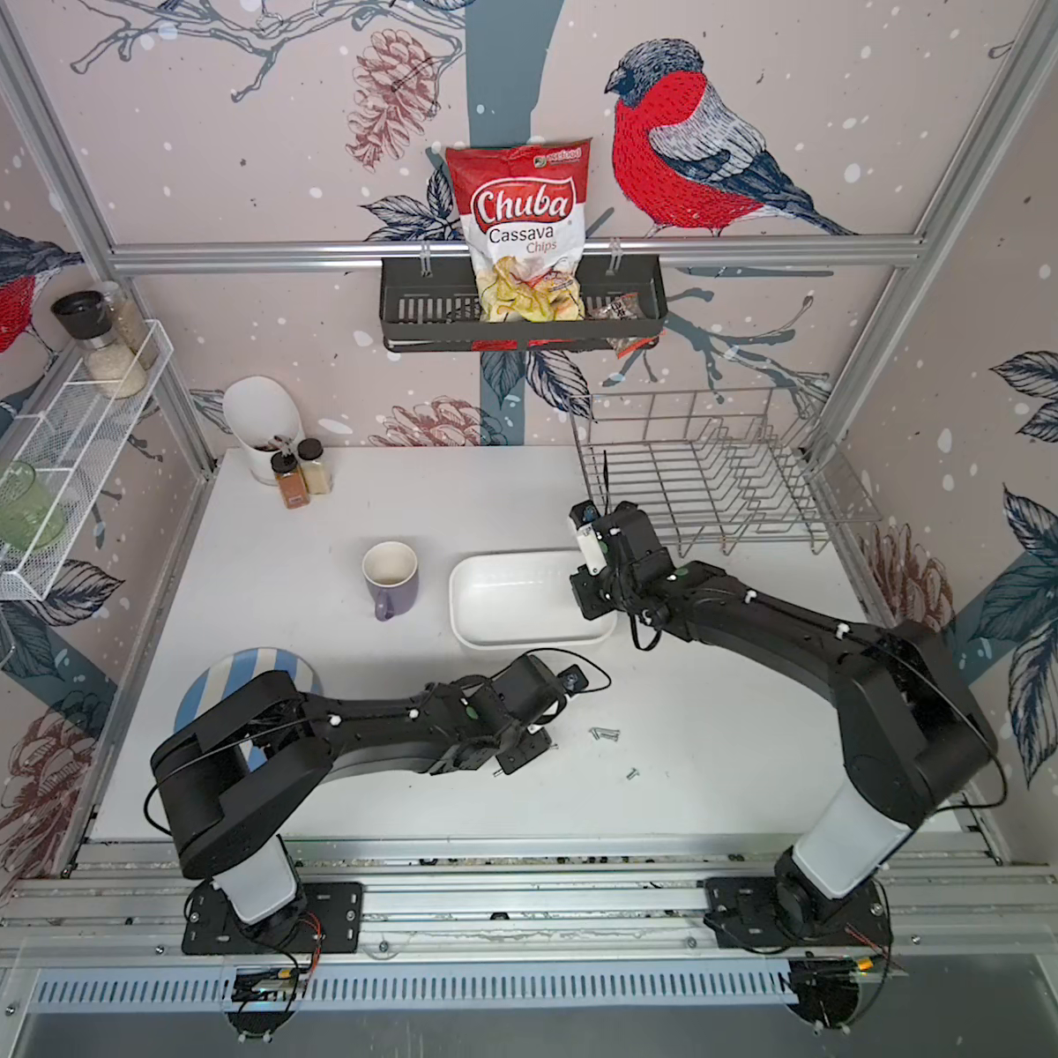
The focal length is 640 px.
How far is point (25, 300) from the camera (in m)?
0.817
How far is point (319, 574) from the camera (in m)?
1.086
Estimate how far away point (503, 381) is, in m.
1.177
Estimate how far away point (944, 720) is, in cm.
49.1
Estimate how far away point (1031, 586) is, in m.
0.795
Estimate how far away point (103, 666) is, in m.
0.965
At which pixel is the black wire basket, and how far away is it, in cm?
(425, 308), 95.2 cm
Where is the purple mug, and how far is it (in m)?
(390, 568), 0.988 m
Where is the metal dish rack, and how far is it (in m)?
(731, 471), 1.129 m
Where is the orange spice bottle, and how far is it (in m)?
(295, 491), 1.130 m
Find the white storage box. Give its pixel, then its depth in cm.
(499, 599), 103.4 cm
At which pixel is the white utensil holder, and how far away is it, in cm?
(266, 416), 112.9 cm
